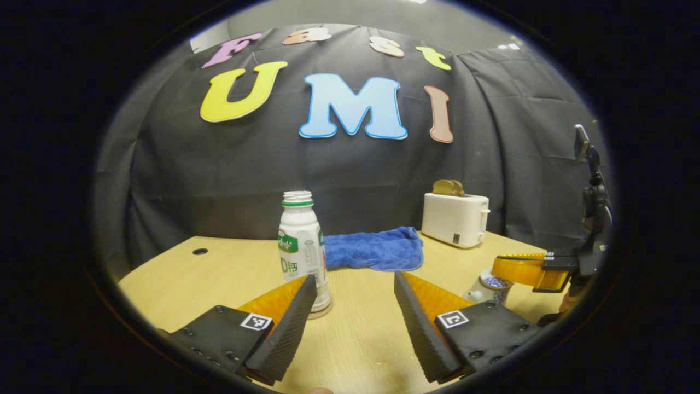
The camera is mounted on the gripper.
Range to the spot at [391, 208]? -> 60.1 cm.
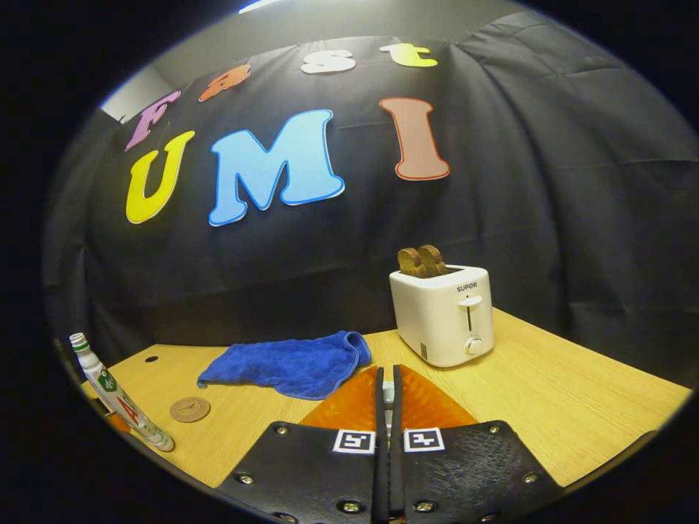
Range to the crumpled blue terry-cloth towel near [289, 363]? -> 37.6 cm.
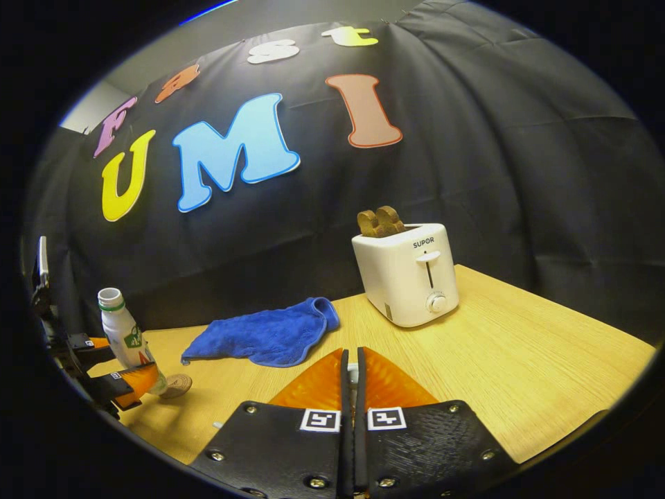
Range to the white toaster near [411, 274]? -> 28.9 cm.
